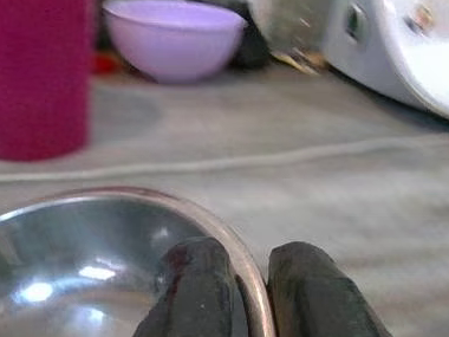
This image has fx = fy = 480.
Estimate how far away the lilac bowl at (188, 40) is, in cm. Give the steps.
Physical size ≈ 12.5 cm
Opposite edges: (112, 40), (240, 40)
Apparent size = 240 − 112 = 128 px
Distance = focal length × physical size / apparent size = 480 × 12.5 / 128 = 46.9 cm
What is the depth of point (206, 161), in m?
0.34
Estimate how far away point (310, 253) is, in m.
0.09
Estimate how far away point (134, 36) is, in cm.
45.4
